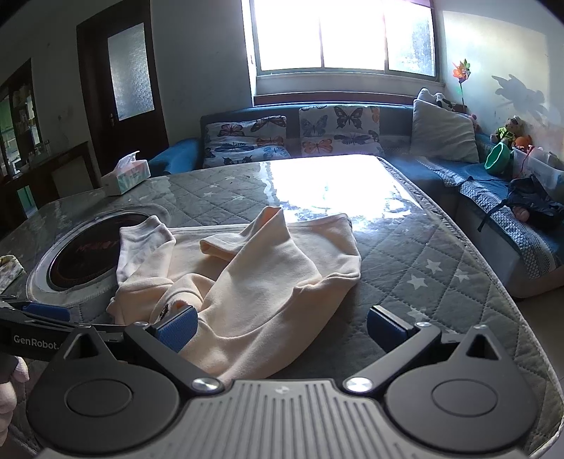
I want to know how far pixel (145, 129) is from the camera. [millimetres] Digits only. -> 2092
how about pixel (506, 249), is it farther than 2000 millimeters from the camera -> No
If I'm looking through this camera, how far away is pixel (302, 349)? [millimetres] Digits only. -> 189
